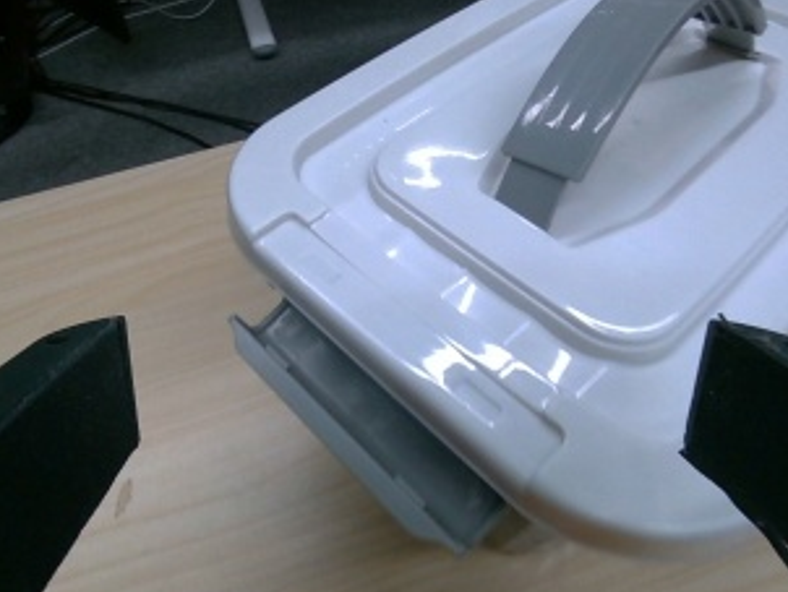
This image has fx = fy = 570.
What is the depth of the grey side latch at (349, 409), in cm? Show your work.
Actual size ~ 8.3 cm
Edges: (261, 321), (481, 541)
Apparent size = sqrt((481 - 261)**2 + (541 - 321)**2) = 311 px
Distance = focal length * actual size / apparent size = 570 * 8.3 / 311 = 15.2 cm
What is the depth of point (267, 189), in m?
0.17
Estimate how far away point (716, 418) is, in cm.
8.4
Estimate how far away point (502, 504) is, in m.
0.14
